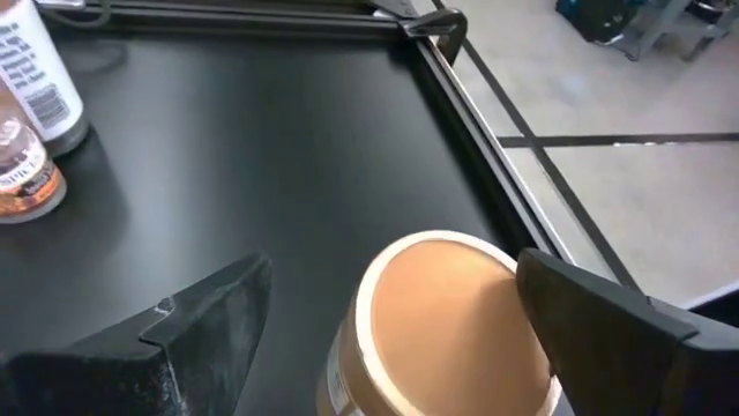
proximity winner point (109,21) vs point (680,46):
Point (109,21).
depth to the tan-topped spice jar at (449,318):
100 mm.
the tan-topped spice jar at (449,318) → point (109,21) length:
353 mm.
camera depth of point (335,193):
259 mm.
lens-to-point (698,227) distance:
1619 mm.
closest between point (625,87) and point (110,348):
Point (110,348).
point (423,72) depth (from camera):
359 mm.
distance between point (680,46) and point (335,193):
3593 mm.
